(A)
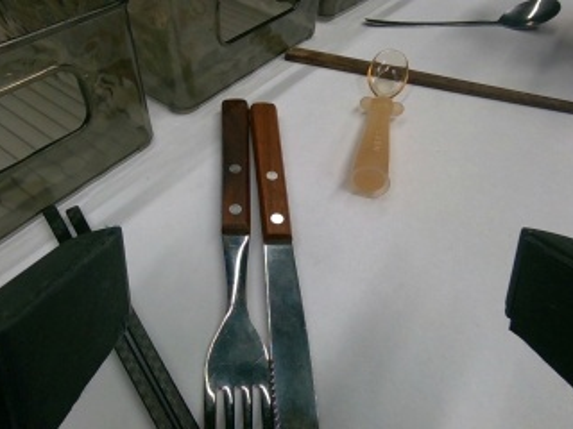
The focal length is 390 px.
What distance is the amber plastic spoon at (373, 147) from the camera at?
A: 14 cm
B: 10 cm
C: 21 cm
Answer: C
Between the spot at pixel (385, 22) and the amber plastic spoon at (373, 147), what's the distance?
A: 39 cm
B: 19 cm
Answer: B
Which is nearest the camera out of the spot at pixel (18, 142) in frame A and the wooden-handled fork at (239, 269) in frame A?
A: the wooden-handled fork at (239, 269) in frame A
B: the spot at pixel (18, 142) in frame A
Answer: A
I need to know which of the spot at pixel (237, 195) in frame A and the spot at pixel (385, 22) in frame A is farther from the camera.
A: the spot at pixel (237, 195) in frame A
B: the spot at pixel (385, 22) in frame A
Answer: B
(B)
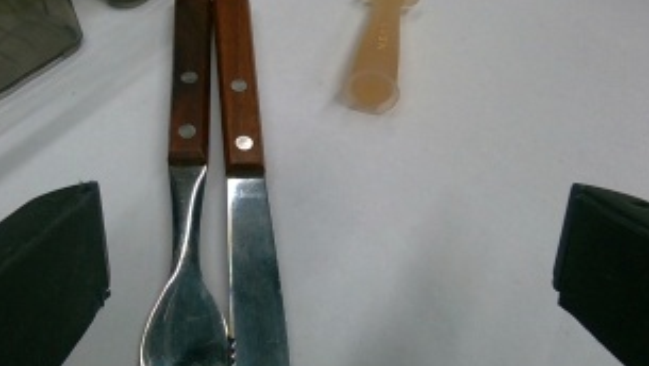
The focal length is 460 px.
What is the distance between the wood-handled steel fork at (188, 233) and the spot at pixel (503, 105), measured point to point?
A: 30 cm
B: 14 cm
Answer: B
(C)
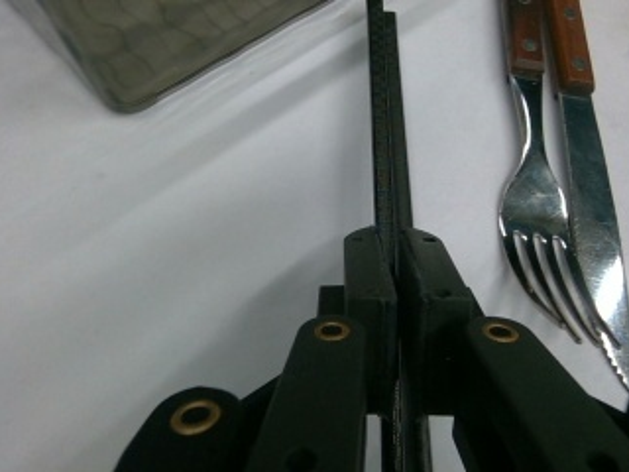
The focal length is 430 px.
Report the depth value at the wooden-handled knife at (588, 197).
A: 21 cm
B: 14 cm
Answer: B
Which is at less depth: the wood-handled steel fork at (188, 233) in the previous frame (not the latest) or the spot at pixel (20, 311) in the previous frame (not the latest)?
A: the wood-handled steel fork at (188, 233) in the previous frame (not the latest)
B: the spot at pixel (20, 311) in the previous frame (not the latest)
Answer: B
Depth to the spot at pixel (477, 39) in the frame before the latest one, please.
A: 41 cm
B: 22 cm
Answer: B
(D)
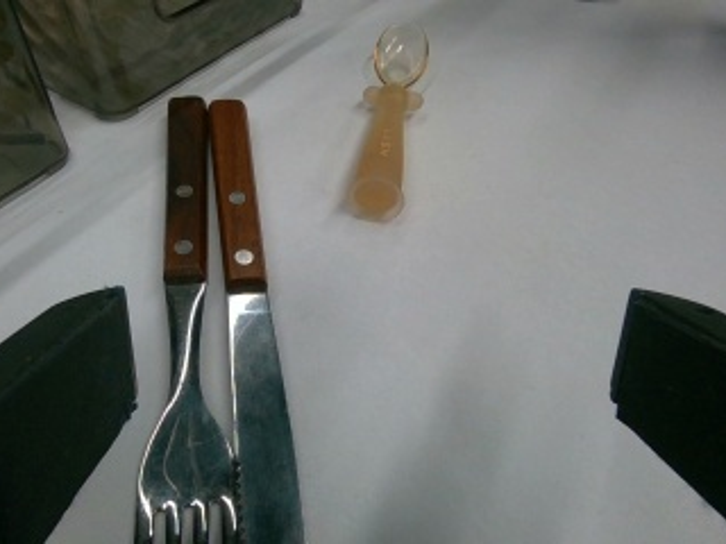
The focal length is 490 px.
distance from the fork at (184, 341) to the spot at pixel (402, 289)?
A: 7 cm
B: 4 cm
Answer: A
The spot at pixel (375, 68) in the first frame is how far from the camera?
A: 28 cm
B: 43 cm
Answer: A
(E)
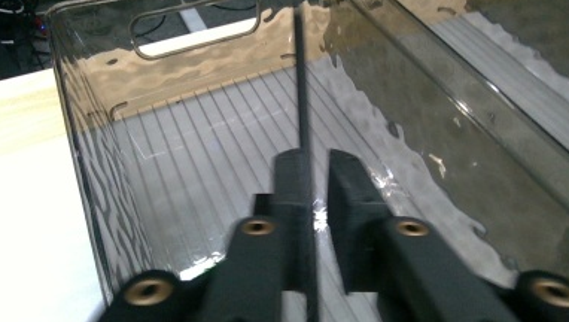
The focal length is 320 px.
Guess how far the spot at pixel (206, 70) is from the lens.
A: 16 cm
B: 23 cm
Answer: B
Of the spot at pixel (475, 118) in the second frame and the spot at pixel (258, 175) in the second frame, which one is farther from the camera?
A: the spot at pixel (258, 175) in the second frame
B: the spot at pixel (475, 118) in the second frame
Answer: B
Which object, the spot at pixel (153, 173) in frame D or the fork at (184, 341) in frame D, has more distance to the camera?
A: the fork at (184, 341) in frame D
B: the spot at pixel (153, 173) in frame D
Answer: B
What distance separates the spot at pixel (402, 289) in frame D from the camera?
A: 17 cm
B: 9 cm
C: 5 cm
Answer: A
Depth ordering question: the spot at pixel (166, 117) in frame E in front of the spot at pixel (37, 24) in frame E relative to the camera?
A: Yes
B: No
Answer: A
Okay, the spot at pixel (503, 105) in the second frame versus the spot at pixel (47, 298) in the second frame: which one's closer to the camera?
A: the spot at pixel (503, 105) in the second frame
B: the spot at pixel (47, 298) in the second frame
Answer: B
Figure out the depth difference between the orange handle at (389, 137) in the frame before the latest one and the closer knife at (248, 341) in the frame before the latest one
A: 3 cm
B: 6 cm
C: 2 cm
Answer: B
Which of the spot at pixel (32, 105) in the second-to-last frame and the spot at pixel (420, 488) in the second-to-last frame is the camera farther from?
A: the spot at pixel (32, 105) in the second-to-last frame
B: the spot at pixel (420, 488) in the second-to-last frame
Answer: A
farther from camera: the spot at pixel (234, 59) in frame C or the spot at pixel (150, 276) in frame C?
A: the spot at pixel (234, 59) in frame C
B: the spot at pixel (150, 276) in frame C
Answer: A
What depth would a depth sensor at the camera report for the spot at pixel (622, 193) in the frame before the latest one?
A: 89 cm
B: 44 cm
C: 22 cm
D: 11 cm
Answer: C
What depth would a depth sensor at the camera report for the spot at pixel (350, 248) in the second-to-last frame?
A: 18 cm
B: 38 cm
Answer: A
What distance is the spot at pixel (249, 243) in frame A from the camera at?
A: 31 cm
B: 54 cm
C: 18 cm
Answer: C
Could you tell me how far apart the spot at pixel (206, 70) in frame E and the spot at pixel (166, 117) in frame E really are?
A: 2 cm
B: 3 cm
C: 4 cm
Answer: C
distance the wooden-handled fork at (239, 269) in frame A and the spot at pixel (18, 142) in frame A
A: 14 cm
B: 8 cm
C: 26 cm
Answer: A
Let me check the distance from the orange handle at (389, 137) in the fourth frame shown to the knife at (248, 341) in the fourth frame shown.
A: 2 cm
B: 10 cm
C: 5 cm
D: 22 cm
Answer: B
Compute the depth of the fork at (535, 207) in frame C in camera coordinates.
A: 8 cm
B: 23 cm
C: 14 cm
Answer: C
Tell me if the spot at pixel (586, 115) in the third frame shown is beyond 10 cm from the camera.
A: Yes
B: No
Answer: A
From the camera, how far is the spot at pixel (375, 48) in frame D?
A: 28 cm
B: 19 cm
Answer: A
